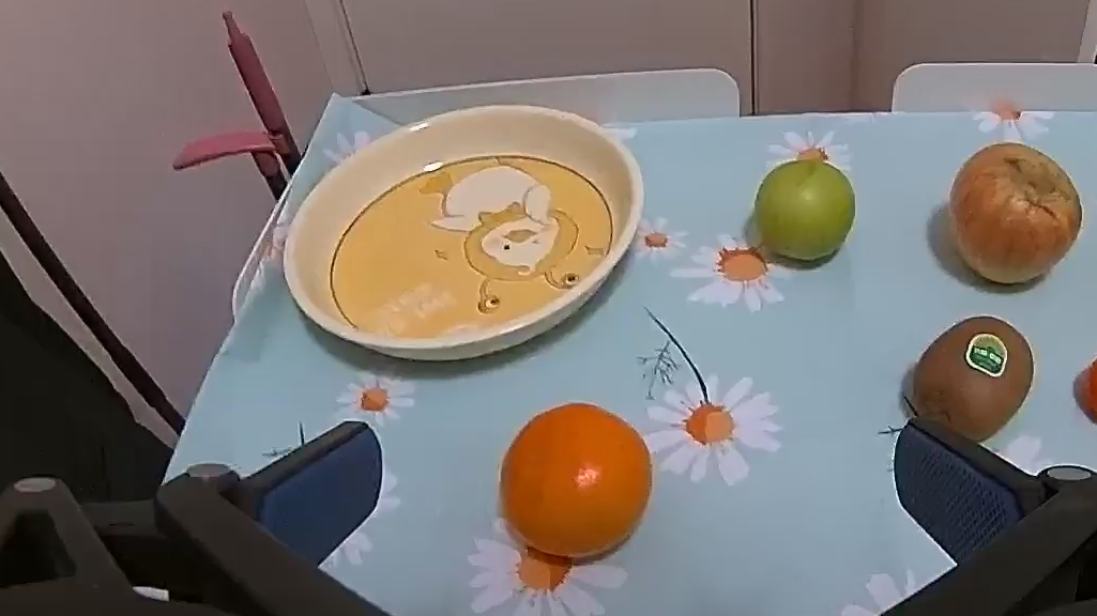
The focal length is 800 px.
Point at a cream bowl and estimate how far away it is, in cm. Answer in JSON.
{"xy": [430, 150], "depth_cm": 50.0}
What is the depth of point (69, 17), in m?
0.736
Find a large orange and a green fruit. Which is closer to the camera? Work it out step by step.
Large orange: pixel (579, 474), depth ≈ 28.7 cm
Green fruit: pixel (805, 203), depth ≈ 39.6 cm
Depths: 28.7 < 39.6
Closer to the camera: large orange
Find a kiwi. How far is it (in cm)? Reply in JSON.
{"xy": [971, 382], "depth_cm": 31.1}
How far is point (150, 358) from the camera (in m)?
0.898
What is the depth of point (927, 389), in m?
0.323
